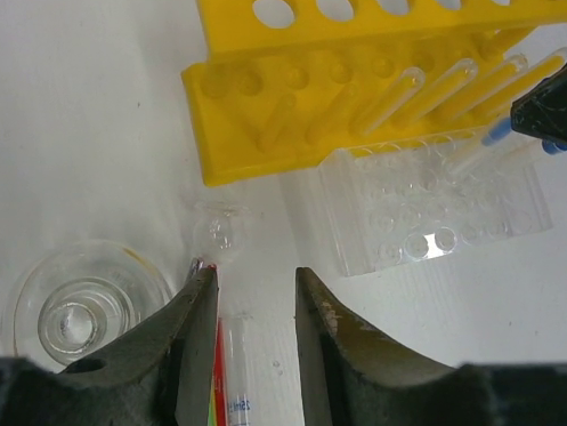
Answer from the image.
**Question:** When you look at this picture and think about how far things are from the camera, which would you say is nearer, the surface at (320, 415) or the surface at (55, 69)?
**Answer:** surface at (320, 415)

**Question:** Quick one: depth of the surface at (346, 252)? In metres, please. Just the number.
**Answer:** 0.290

**Question:** Is the distance from the camera to the surface at (539, 342) greater than the distance to the surface at (111, 273)? Reply YES or NO.
**Answer:** YES

